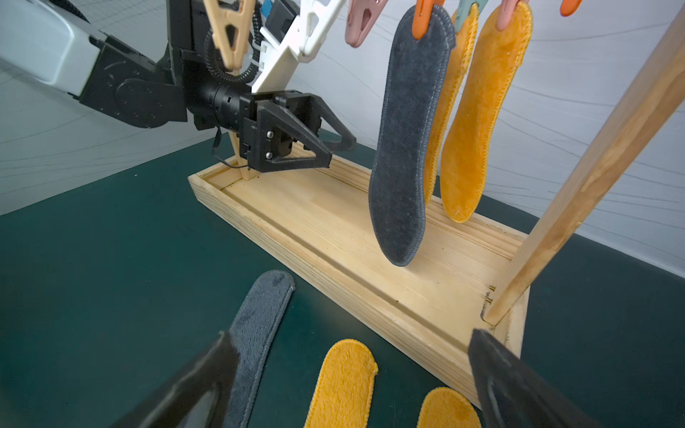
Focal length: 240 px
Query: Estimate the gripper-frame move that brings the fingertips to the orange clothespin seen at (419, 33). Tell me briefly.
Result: Head 45mm right, 115mm up and 135mm forward.
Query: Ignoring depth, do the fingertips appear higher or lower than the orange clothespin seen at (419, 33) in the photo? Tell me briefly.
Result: The fingertips are lower in the photo.
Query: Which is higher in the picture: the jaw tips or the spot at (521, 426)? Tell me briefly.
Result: In the picture, the jaw tips appear higher than the spot at (521, 426).
